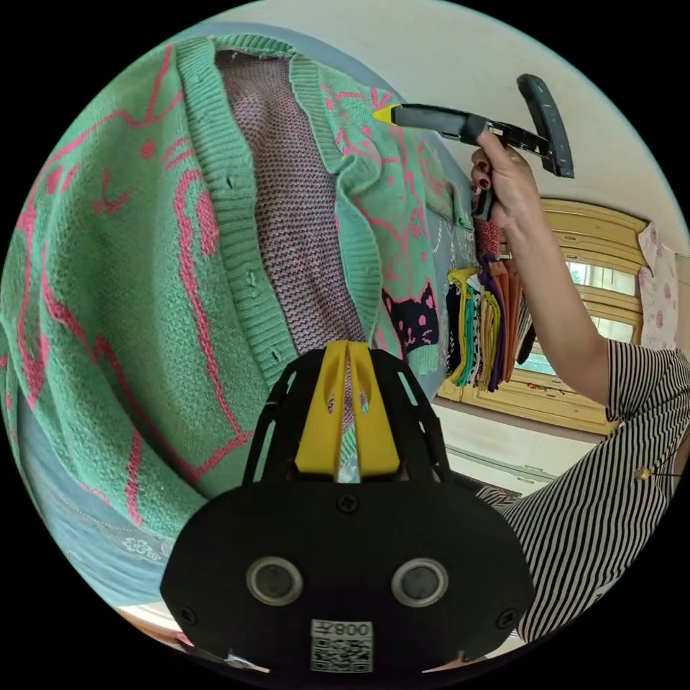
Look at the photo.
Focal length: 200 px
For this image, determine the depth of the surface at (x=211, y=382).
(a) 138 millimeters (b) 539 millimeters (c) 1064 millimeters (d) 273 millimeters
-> (a)
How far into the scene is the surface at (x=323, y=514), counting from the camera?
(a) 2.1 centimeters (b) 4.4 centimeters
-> (b)
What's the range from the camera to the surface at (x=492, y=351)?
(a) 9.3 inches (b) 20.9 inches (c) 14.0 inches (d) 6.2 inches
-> (b)
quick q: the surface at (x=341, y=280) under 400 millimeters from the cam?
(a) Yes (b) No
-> (a)
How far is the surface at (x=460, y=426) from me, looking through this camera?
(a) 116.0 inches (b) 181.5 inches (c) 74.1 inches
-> (c)
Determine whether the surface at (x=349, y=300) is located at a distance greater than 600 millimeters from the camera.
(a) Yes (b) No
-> (b)
